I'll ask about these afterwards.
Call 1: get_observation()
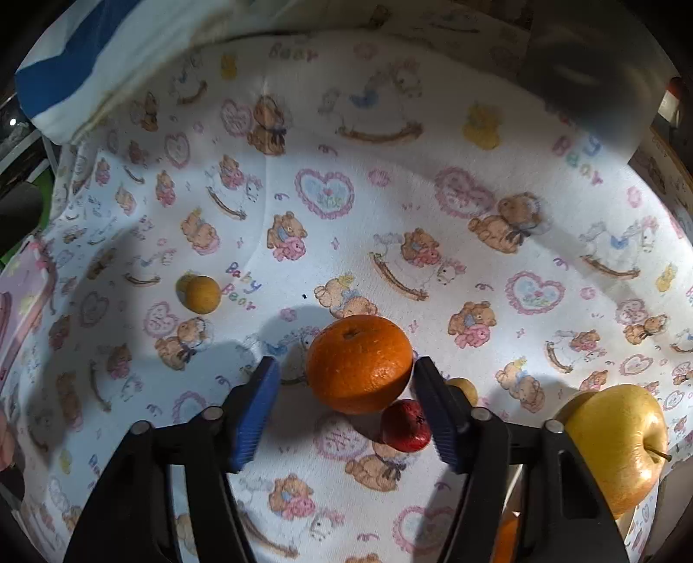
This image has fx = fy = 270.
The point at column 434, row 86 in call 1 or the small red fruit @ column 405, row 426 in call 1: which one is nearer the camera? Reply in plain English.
In the comparison between the point at column 434, row 86 in call 1 and the small red fruit @ column 405, row 426 in call 1, the closer to the camera is the point at column 434, row 86 in call 1.
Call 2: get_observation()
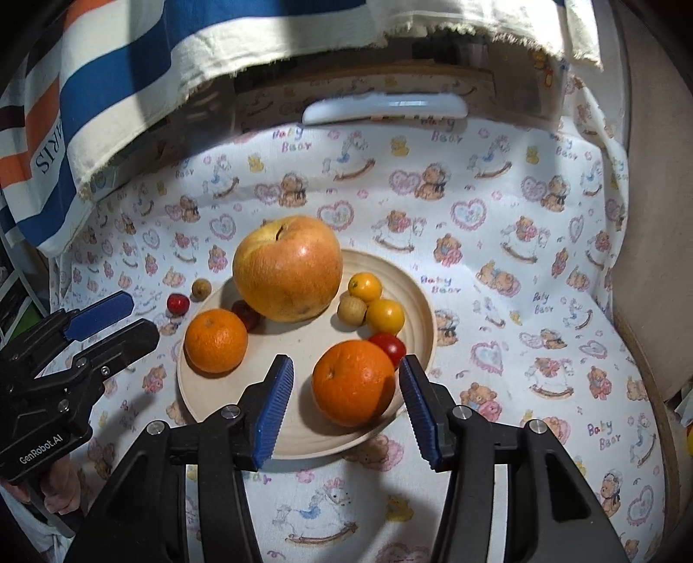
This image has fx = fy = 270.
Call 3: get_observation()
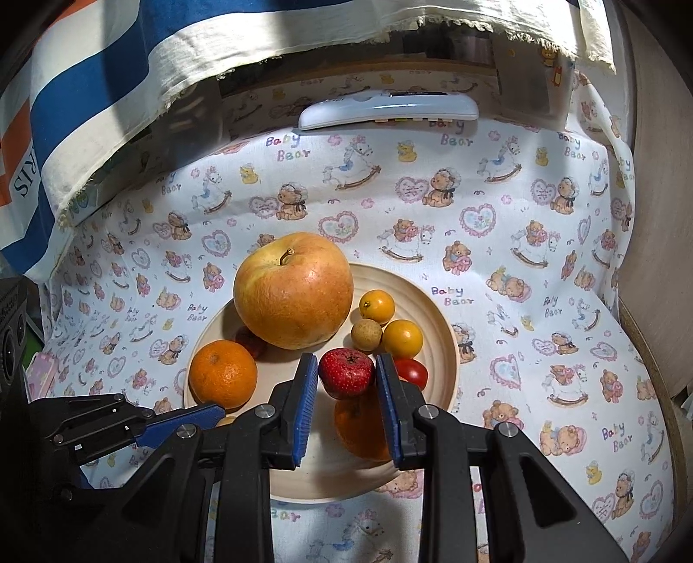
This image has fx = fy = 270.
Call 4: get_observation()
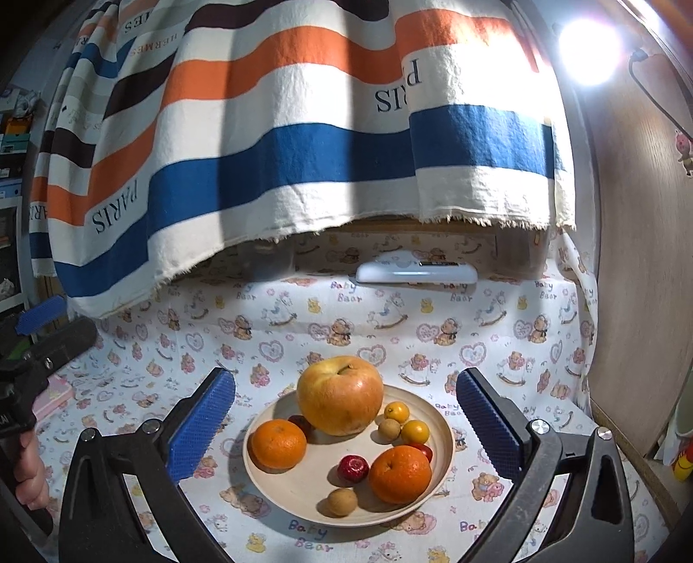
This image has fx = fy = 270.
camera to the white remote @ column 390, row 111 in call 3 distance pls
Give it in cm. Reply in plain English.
The white remote @ column 390, row 111 in call 3 lies at roughly 15.7 centimeters from the camera.
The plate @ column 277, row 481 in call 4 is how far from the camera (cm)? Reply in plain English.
The plate @ column 277, row 481 in call 4 has a depth from the camera of 18.2 centimeters.
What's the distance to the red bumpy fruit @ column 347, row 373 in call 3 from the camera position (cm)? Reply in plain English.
The z-distance from the camera to the red bumpy fruit @ column 347, row 373 in call 3 is 11.2 centimeters.
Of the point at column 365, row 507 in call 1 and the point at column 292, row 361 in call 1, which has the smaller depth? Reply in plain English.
Between the point at column 365, row 507 in call 1 and the point at column 292, row 361 in call 1, the one more in the foreground is the point at column 365, row 507 in call 1.
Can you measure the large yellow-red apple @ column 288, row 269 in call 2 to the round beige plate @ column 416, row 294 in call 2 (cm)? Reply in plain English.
The distance of the large yellow-red apple @ column 288, row 269 in call 2 from the round beige plate @ column 416, row 294 in call 2 is about 9.8 centimeters.
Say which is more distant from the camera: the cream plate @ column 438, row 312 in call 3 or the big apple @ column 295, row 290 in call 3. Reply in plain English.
Measured from the camera, the farther of the cream plate @ column 438, row 312 in call 3 and the big apple @ column 295, row 290 in call 3 is the cream plate.
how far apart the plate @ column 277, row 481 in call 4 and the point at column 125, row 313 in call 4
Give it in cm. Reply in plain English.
Straight-line distance, the plate @ column 277, row 481 in call 4 to the point at column 125, row 313 in call 4: 40.9 centimeters.
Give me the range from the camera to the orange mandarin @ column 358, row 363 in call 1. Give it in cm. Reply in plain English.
Looking through the camera, the orange mandarin @ column 358, row 363 in call 1 is about 10.4 centimeters away.
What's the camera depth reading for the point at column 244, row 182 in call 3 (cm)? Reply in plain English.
In camera coordinates, the point at column 244, row 182 in call 3 has a depth of 20.5 centimeters.
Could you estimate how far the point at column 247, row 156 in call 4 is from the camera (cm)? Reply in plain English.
As far as I can tell, the point at column 247, row 156 in call 4 is 25.2 centimeters from the camera.
